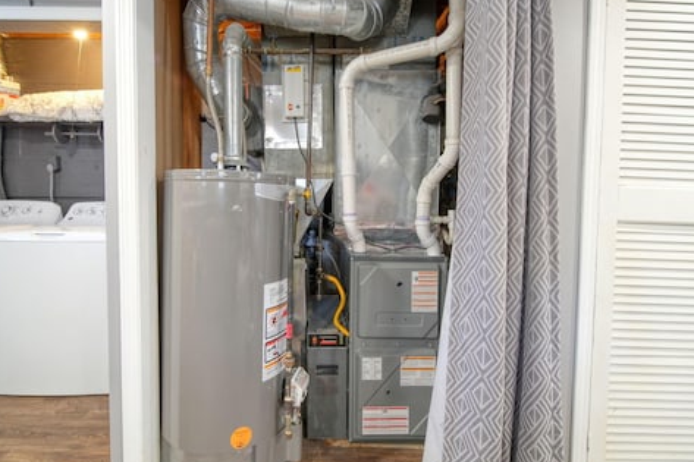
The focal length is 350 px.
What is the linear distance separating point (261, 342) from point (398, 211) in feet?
3.64

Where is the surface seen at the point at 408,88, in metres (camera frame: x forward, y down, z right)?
(1.98, -0.83, 0.35)

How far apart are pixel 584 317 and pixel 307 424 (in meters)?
1.27

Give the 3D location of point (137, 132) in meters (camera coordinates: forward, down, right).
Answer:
(1.08, -0.33, -0.70)

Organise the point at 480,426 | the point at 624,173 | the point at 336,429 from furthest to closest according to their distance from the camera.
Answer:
the point at 336,429 → the point at 624,173 → the point at 480,426

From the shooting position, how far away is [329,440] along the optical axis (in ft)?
5.69

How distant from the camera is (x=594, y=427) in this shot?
4.46 ft

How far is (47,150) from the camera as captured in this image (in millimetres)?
2398

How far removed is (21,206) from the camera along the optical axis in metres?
2.26

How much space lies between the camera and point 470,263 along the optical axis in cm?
108

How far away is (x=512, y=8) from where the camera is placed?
1.01m

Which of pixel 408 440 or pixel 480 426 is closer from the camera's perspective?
pixel 480 426

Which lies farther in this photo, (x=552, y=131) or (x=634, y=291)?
(x=634, y=291)

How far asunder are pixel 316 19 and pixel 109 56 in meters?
0.88

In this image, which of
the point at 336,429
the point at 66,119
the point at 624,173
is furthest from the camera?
the point at 66,119

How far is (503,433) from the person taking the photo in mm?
1115

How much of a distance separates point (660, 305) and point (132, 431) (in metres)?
1.92

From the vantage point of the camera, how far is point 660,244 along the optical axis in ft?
4.30

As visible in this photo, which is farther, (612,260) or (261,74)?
(261,74)

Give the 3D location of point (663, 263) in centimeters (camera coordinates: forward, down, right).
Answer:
(132, 11, 112)

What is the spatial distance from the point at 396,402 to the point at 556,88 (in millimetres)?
1470

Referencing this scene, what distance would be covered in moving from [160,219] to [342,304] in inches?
36.5

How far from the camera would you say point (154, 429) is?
1.29 meters
